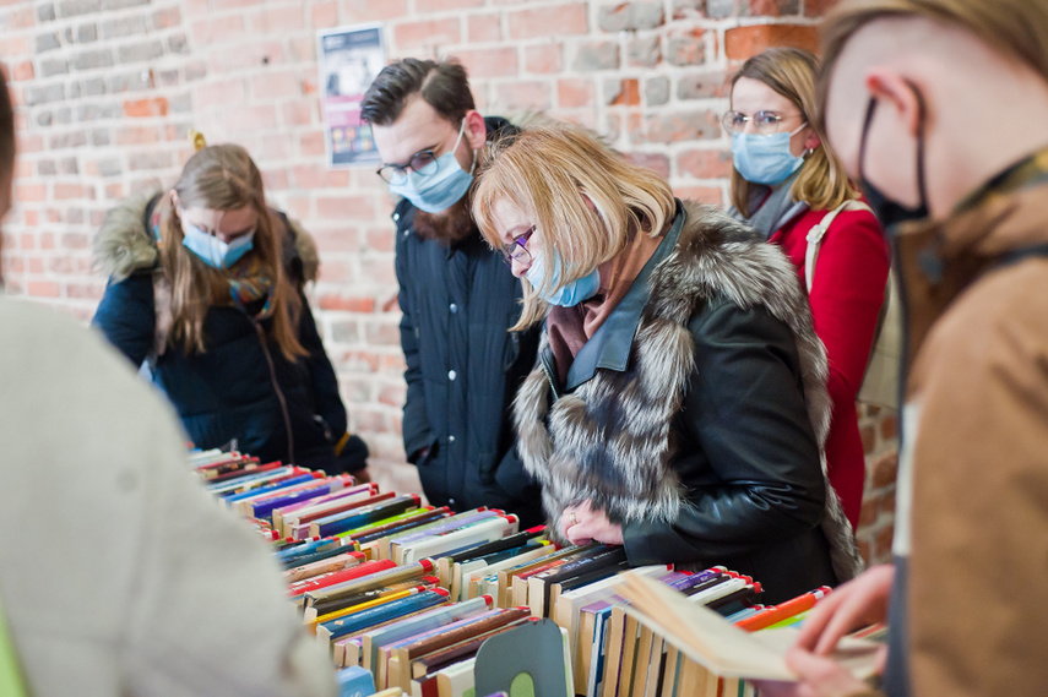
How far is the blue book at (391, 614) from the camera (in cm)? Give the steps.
Edge pixels: (318, 630), (445, 591)
Real size ≈ 20.1 cm
Apparent size = √((445 − 318)² + (630 − 591)²) = 133 px
Focal length ≈ 920 px
Depth = focal length × real size ÷ apparent size = 920 × 20.1 ÷ 133 = 139.0 cm
